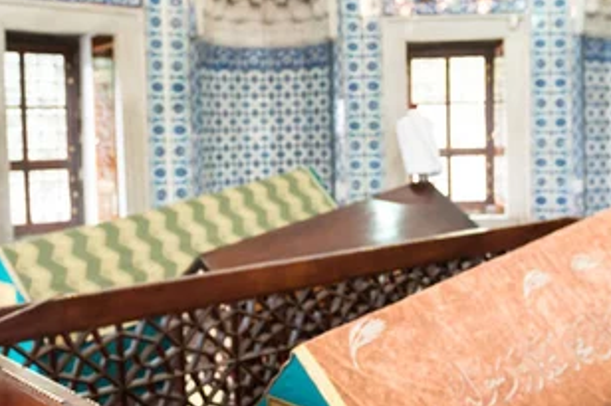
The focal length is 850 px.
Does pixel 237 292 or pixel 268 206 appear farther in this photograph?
pixel 268 206

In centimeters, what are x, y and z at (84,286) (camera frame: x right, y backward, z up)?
(-106, -420, -40)

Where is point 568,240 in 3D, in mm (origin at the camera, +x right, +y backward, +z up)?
(993, -3151, -142)

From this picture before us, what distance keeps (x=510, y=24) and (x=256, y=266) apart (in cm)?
495

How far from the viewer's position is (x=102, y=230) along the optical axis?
4.54 metres

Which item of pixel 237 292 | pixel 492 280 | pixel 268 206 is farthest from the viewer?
pixel 268 206

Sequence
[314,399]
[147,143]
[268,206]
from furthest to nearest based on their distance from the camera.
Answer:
[147,143] > [268,206] > [314,399]

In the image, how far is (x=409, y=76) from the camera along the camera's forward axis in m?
8.20

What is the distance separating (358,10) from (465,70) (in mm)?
1250

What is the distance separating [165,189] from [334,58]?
6.53 feet

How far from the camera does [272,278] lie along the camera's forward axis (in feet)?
11.9

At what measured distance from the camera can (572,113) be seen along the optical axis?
762 centimetres

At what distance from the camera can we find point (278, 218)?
207 inches

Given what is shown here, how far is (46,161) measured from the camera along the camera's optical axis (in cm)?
735

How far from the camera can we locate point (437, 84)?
8.22m

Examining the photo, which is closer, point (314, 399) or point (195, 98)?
point (314, 399)

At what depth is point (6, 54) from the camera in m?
7.04

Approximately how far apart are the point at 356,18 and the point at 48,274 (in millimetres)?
4440

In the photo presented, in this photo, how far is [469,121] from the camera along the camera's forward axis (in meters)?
8.29

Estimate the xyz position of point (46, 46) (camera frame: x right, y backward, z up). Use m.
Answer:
(-2.13, -7.20, 1.30)

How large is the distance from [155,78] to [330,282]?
3.93 meters

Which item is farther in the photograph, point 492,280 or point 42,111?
point 42,111

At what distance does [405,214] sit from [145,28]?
3211 mm
